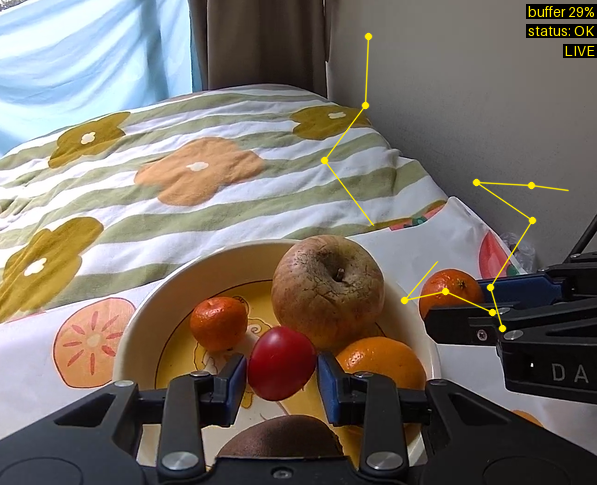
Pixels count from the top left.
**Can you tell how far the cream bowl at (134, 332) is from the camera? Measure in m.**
It's 0.20 metres away.

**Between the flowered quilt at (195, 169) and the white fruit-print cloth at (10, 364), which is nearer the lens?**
I'd say the white fruit-print cloth.

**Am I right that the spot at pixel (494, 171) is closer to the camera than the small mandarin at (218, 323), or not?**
Nope

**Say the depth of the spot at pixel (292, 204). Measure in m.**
Estimated at 0.65 metres.

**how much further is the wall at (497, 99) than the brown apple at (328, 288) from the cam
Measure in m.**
Around 0.46 metres, I think.

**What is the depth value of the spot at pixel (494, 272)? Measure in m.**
The spot at pixel (494, 272) sits about 0.27 metres away.

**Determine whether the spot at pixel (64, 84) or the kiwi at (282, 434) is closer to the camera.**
The kiwi at (282, 434), it seems.

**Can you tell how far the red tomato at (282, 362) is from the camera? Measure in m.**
Approximately 0.13 metres.

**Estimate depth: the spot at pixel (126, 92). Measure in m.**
1.22 metres, roughly.

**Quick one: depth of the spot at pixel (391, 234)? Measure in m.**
Its depth is about 0.33 metres.

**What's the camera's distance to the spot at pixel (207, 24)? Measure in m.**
It's roughly 1.07 metres from the lens.

